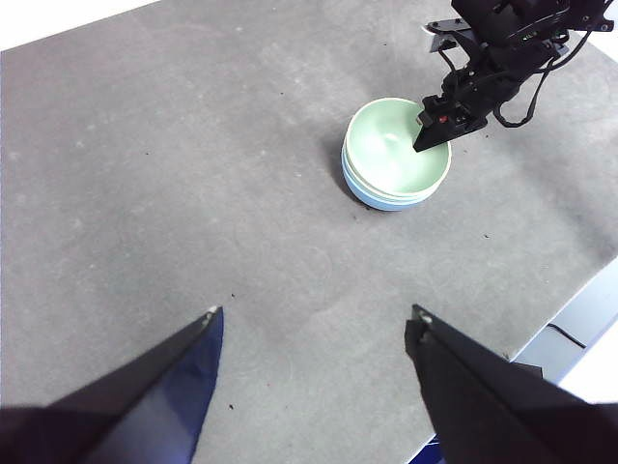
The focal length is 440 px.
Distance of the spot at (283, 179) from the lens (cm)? 61.4 centimeters
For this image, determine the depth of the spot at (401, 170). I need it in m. 0.613 meters
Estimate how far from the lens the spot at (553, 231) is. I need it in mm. 628 millimeters
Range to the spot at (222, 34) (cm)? 75.4 centimeters
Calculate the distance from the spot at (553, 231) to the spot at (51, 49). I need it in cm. 80.4 centimeters
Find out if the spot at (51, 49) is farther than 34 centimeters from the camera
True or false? true
